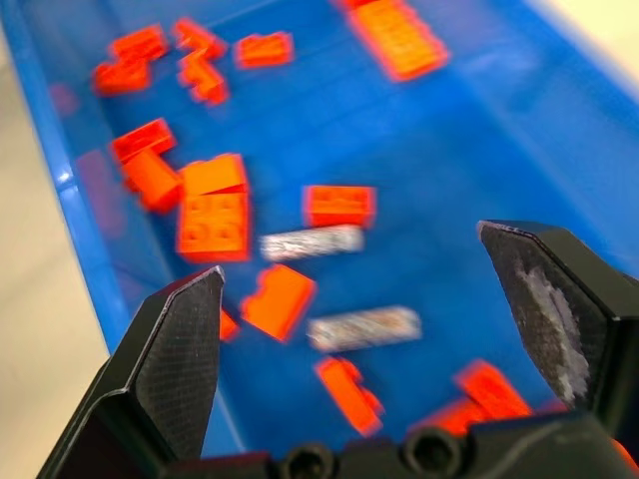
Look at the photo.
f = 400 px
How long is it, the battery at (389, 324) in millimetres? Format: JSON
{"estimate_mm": 53}

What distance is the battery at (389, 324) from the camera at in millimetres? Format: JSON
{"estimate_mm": 180}

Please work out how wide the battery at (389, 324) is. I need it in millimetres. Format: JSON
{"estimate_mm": 15}

